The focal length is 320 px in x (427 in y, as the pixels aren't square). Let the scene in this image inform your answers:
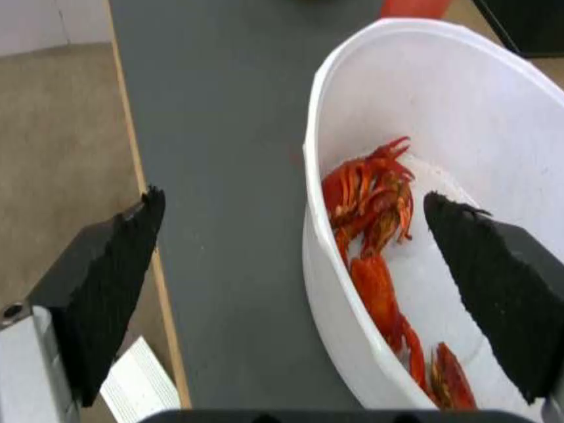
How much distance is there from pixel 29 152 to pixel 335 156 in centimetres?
115.9

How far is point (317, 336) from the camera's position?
8.90 inches

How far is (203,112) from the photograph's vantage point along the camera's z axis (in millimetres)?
278

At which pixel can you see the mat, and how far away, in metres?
(238, 162), 0.266 metres

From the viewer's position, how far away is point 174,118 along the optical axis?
0.270 meters

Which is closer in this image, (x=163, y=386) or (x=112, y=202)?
(x=163, y=386)

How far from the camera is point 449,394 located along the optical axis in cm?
20.6

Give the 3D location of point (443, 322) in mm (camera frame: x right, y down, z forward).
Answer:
(123, 64, 249)

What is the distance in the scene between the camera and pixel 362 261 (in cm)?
22.0

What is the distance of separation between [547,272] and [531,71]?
0.220 m

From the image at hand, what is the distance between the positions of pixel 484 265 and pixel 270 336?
15.0 cm

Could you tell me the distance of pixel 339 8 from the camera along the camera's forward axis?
0.365 metres

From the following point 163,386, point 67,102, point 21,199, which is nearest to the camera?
point 163,386

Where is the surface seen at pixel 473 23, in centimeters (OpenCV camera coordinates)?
(27.2, -20.1, 45.5)

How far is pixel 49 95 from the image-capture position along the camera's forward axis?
3.617ft

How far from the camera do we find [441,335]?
0.244m

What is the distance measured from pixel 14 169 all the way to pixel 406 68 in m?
1.202

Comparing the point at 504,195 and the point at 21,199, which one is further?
the point at 21,199
